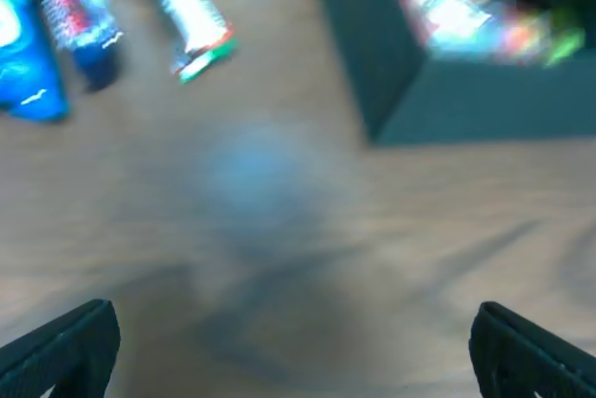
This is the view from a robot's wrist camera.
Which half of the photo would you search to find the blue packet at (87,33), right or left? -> left
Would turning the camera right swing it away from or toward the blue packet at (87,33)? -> away from
